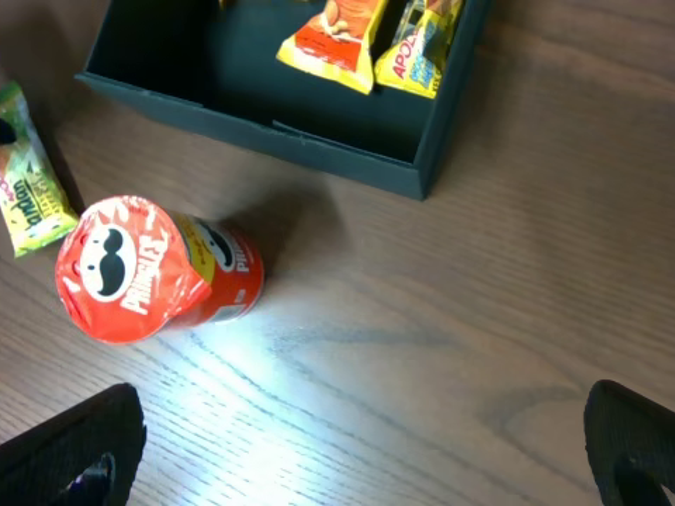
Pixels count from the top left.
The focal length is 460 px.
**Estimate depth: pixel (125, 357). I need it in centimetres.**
32.8 centimetres

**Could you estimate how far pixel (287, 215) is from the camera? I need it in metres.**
0.310 metres

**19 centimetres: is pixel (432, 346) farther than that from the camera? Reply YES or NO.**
YES

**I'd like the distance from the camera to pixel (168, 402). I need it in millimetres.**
319 millimetres

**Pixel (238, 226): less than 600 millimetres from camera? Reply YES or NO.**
YES

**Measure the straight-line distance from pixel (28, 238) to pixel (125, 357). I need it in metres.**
0.110 metres

